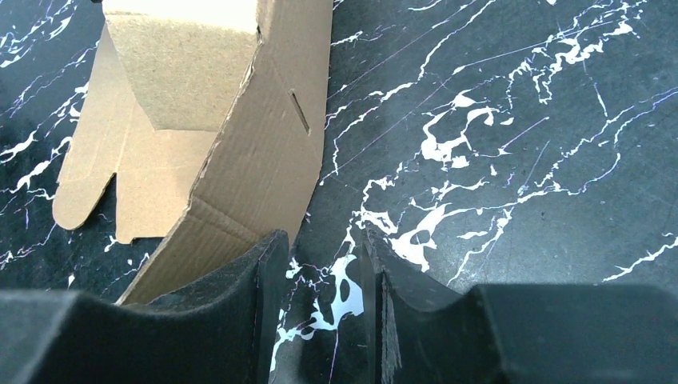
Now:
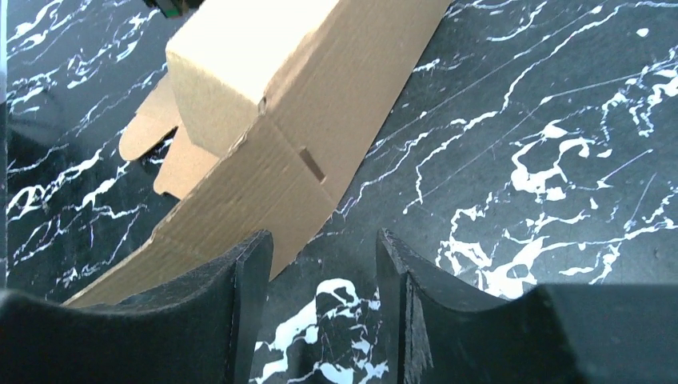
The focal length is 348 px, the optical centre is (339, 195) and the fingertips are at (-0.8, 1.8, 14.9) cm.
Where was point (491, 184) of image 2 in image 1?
[402, 154]
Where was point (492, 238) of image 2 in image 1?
[400, 207]
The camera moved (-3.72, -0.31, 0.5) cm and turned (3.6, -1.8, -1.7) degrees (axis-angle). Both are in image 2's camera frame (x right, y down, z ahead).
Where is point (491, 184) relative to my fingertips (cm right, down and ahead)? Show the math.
Match in image 1: (402, 154)
Lens distortion: small
Corrected for the turn = (402, 154) rotated by (-3.6, 1.8, 1.7) degrees = (414, 178)
Shift in x = 414 − 491 = -77 px
Pixels from centre = 414 − 339 = 75 px
Depth = (focal length × move right − pixels from centre × move ahead) ÷ shift = (348 × (-3.72) − 75 × 0.5) ÷ (-77) = (-1294.56 − 37.5) ÷ (-77) = -1332.06 ÷ (-77) = 17.3 cm
Right of the camera = (x − centre x) × depth ÷ focal length = (491 − 339) × 17.3 ÷ 348 = 7.6 cm
Down from the camera = (y − centre y) × depth ÷ focal length = (184 − 195) × 17.3 ÷ 348 = -0.5 cm
Offset = (right, down, depth) − fingertips = (7.6, -0.5, 17.3) − (-0.8, 1.8, 14.9) = (8.4, -2.3, 2.4) cm
Would closing now pinch that exact spot? no
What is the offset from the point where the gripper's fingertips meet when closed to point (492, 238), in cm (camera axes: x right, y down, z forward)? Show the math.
Match in image 1: (400, 207)
Lens distortion: small
Corrected for the turn = (400, 207) rotated by (-3.6, 1.8, 1.7) degrees = (411, 231)
Shift in x = 411 − 492 = -81 px
Pixels from centre = 411 − 339 = 72 px
Depth = (focal length × move right − pixels from centre × move ahead) ÷ shift = (348 × (-3.72) − 72 × 0.5) ÷ (-81) = (-1294.56 − 36) ÷ (-81) = -1330.56 ÷ (-81) = 16.4 cm
Right of the camera = (x − centre x) × depth ÷ focal length = (492 − 339) × 16.4 ÷ 348 = 7.2 cm
Down from the camera = (y − centre y) × depth ÷ focal length = (238 − 195) × 16.4 ÷ 348 = 2.0 cm
Offset = (right, down, depth) − fingertips = (7.2, 2.0, 16.4) − (-0.8, 1.8, 14.9) = (8.0, 0.2, 1.5) cm
Would closing now pinch that exact spot? no
